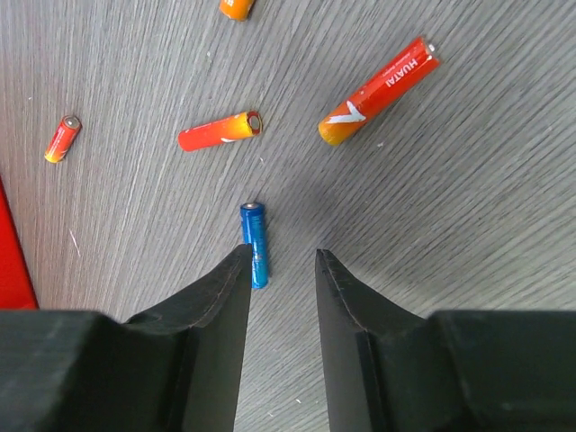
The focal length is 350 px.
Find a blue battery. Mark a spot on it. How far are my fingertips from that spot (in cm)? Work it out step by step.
Where the fingertips would meet: at (282, 258), depth ≈ 14.9 cm
Blue battery: at (250, 211), depth ≈ 15.8 cm
Forward = object depth - fingertip depth = 15.8 - 14.9 = 0.9 cm
Right of the fingertips ≈ -1.5 cm
Down from the fingertips ≈ -2.0 cm
Total distance = √(forward² + right² + down²) = √(0.9² + (-1.5)² + (-2.0)²) = 2.7 cm
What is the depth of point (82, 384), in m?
0.034
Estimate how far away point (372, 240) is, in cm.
13.9
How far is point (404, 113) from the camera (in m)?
0.115
